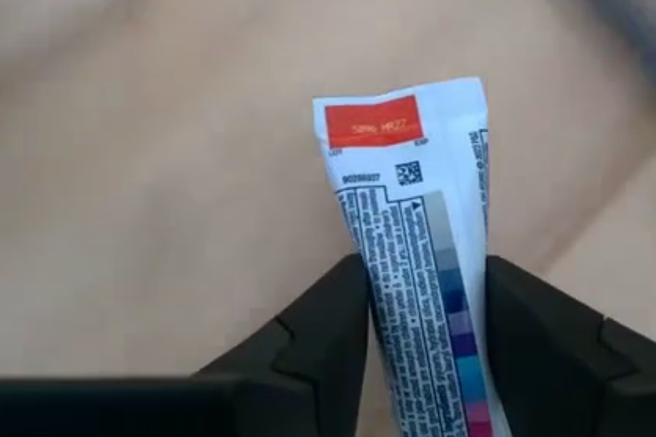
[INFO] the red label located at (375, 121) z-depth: 9.9 cm
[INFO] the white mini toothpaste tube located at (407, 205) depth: 9.5 cm
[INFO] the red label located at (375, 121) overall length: 1.8 cm
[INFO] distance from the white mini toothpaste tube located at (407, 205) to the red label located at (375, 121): 1.7 cm
